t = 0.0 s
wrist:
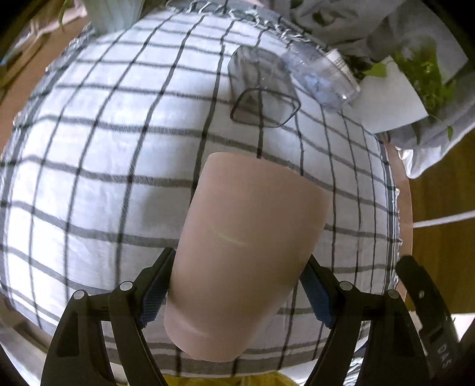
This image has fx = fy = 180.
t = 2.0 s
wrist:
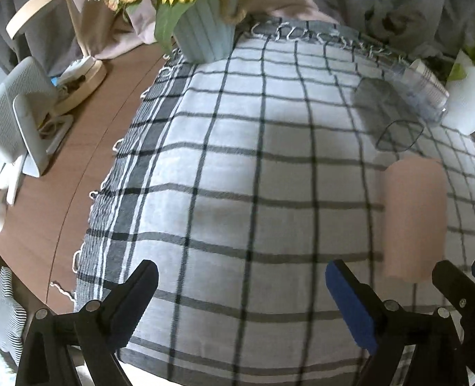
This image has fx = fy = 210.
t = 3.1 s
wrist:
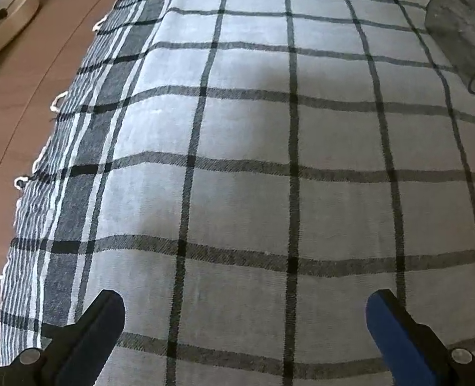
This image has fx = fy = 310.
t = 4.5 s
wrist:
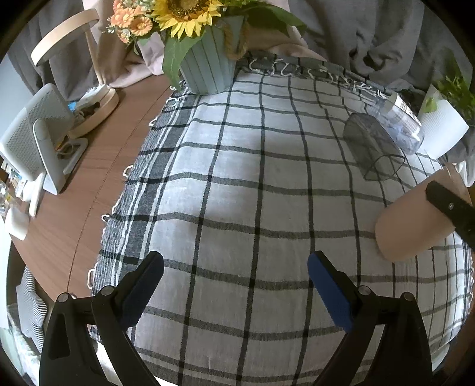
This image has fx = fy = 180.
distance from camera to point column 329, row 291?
Around 7.5 cm.
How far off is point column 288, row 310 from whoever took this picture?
I'd say 14.8 cm.
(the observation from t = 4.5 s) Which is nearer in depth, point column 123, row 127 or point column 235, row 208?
That's point column 235, row 208.
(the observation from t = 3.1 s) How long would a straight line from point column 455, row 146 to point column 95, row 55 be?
30.2 cm or so.
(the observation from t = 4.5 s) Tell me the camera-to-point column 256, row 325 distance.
About 14.3 cm.
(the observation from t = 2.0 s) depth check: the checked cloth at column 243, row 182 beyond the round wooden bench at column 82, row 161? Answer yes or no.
No
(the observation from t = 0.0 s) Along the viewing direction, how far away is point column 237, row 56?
15.4 cm.
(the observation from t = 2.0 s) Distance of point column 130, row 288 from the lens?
That's 7.6 cm.
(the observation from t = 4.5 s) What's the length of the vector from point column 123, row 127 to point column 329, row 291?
Around 40.1 cm.
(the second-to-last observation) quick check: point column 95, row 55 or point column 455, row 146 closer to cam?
Looks like point column 455, row 146.
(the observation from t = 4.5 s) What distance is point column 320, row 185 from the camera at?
Its depth is about 20.7 cm.
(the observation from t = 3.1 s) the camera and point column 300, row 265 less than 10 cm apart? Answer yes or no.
No
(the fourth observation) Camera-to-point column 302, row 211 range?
19.4 cm.
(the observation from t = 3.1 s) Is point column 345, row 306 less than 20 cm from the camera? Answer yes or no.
Yes
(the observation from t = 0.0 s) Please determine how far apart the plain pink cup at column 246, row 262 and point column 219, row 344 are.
Roughly 5.5 cm.
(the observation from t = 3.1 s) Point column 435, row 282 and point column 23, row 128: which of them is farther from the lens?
Point column 23, row 128 sits farther back.
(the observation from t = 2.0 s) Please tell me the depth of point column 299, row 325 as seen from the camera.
Point column 299, row 325 sits about 15.0 cm away.
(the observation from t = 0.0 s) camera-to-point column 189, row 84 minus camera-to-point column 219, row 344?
My estimate is 10.1 cm.
